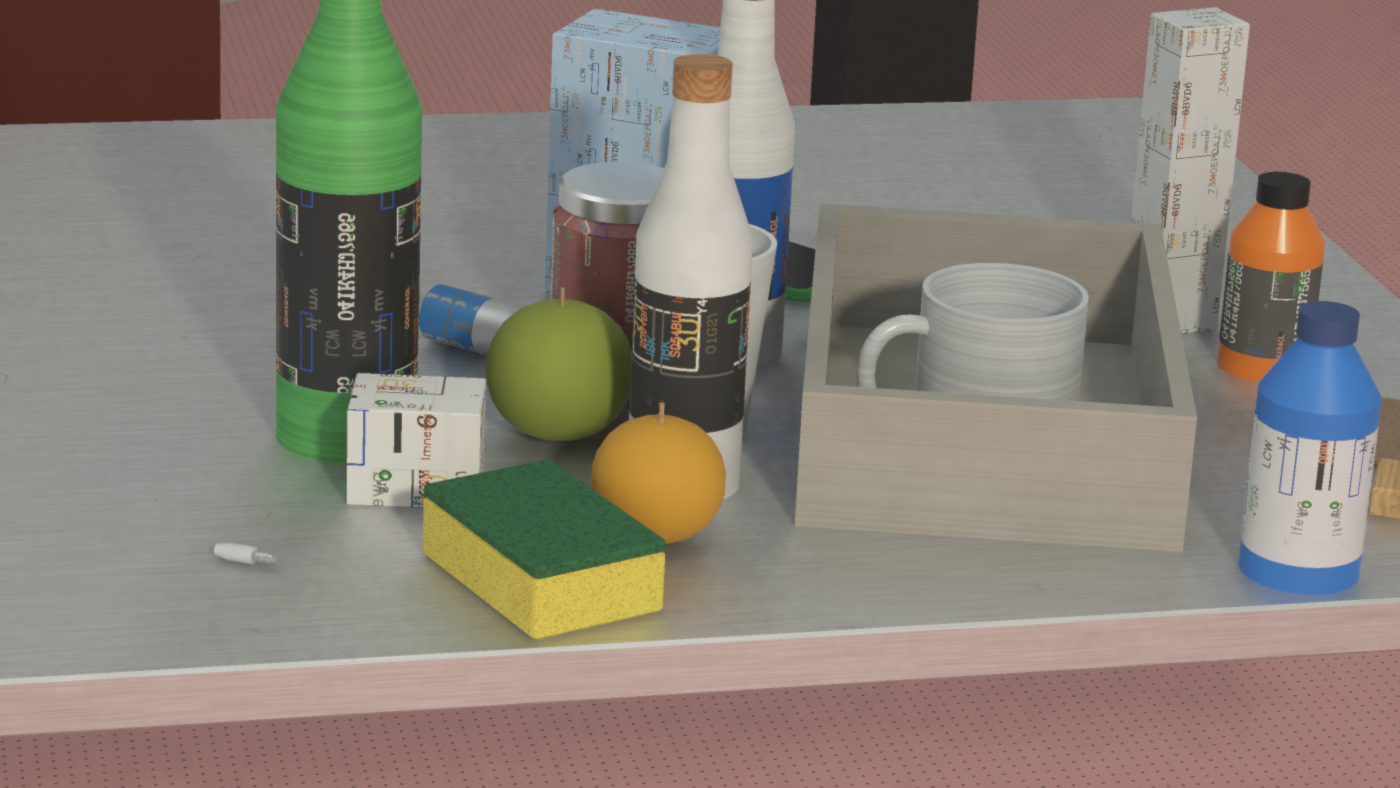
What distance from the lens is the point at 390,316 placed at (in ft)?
6.062

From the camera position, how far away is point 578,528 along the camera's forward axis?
1.710 meters

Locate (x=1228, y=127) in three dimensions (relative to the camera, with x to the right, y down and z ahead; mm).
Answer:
(310, -156, 2065)

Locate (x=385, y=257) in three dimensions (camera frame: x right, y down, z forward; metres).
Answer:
(-0.164, -0.071, 1.833)

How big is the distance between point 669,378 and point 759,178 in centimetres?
20.7

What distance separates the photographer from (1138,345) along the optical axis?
2.028 metres

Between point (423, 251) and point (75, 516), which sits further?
point (423, 251)

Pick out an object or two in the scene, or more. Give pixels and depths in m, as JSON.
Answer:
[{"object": "plug", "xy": [243, 553], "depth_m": 1.741}]

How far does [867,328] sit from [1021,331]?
24.5 centimetres

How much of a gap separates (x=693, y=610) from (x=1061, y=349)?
0.899 ft

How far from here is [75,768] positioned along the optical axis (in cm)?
281.0

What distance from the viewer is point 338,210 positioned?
5.957 feet

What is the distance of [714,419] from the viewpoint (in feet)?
5.984

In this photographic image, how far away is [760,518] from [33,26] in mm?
1590

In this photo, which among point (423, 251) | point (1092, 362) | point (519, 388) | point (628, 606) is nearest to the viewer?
point (628, 606)

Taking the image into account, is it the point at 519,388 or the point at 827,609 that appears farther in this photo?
the point at 519,388

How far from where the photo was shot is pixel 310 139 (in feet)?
5.924

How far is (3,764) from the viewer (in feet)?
9.220
